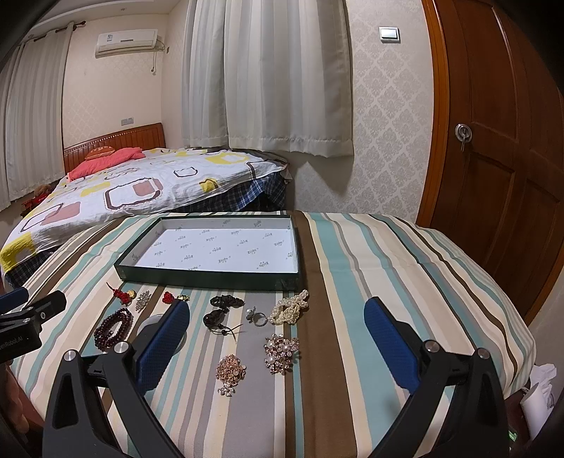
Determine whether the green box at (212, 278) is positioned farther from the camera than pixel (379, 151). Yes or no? No
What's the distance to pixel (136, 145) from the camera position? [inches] About 82.4in
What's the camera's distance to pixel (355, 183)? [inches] About 35.9in
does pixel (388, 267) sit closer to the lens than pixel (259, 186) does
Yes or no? Yes
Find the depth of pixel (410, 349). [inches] About 2.5in
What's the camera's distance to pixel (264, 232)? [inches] About 19.3in
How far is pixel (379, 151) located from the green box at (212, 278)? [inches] About 32.4in
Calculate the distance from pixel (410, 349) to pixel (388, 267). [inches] About 13.8in
